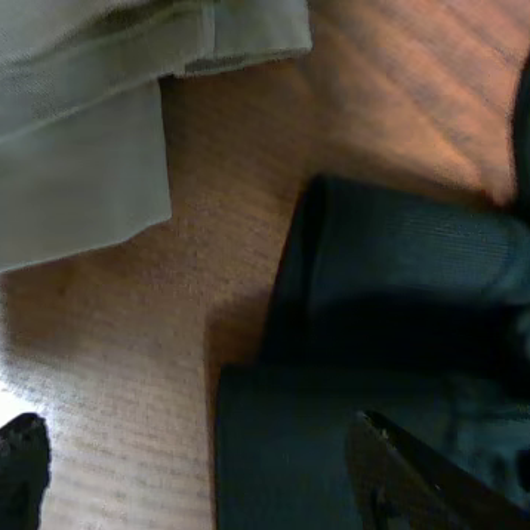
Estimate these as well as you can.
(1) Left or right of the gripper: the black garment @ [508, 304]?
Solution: right
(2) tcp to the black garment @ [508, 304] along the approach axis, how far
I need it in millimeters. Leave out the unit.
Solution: 56
